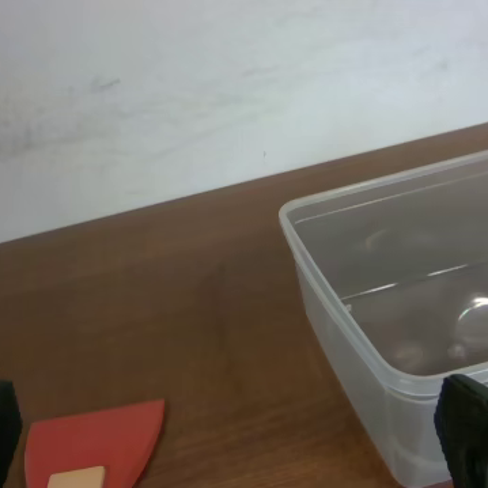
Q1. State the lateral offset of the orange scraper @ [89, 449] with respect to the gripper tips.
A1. To line the gripper up with the orange scraper @ [89, 449], it needs to move 9.2 centimetres left.

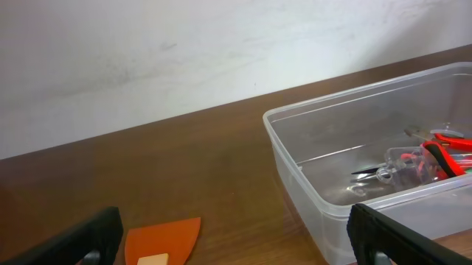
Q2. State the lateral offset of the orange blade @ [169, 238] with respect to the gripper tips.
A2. To line the gripper up with the orange blade @ [169, 238], it needs to move 8.2 centimetres left.

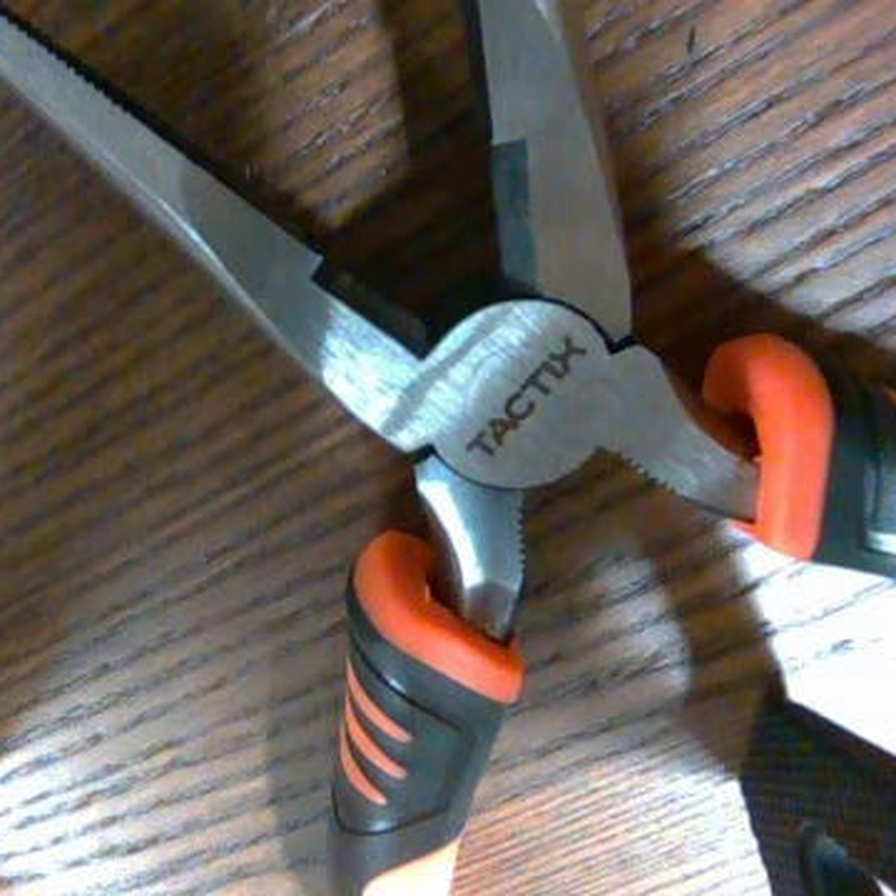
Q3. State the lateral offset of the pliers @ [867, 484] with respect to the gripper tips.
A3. To line the gripper up with the pliers @ [867, 484], it needs to move 4.1 centimetres right.

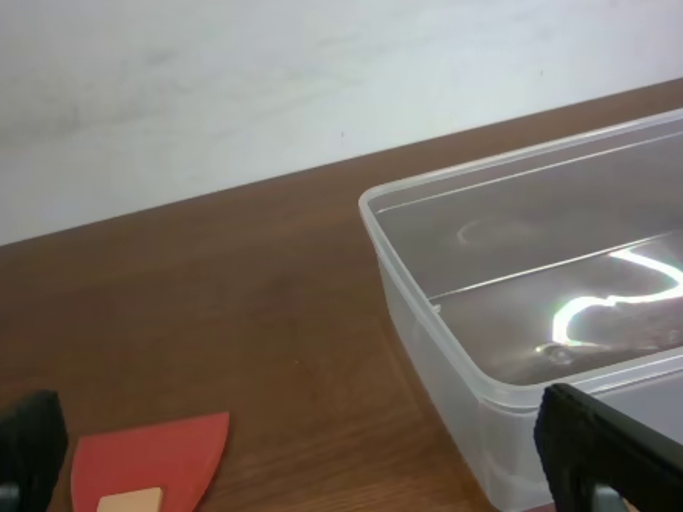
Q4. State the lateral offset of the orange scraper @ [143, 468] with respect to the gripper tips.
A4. To line the gripper up with the orange scraper @ [143, 468], it needs to move 9.2 centimetres left.

